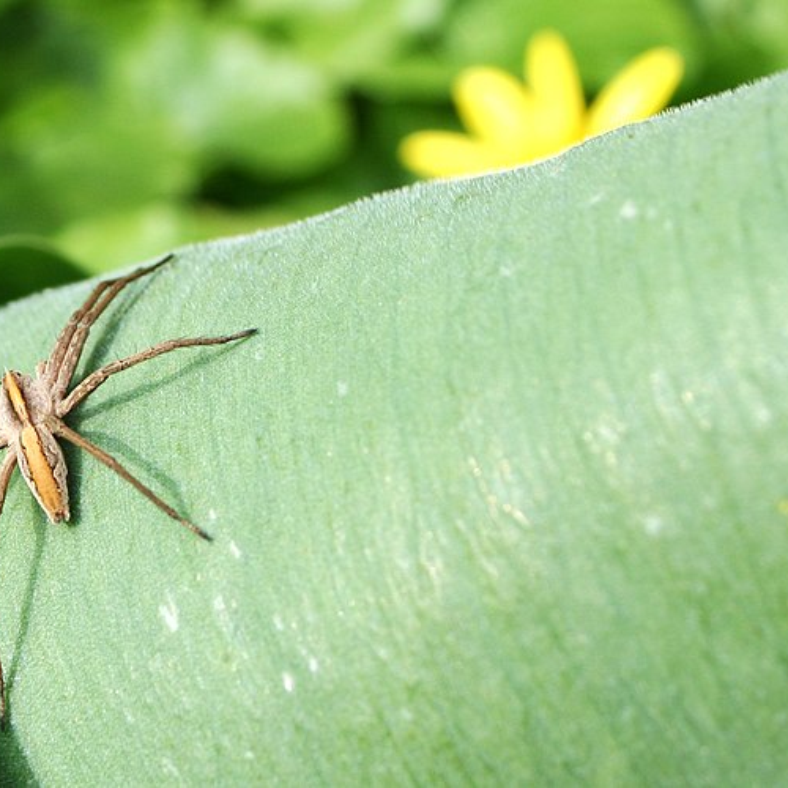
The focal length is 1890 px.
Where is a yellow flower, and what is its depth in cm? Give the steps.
Location: (538, 109)
Edge pixels: (399, 153), (680, 65)
Size in the image = sqrt((680 - 399)**2 + (153 - 65)**2) = 294 px
Real size ~ 3.7 cm
Depth = focal length * real size / size in the image = 1890 * 3.7 / 294 = 23.8 cm
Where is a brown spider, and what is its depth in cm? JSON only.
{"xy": [30, 429], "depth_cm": 13.4}
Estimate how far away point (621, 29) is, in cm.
25.1
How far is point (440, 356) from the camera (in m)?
0.117
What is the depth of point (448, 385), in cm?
11.6
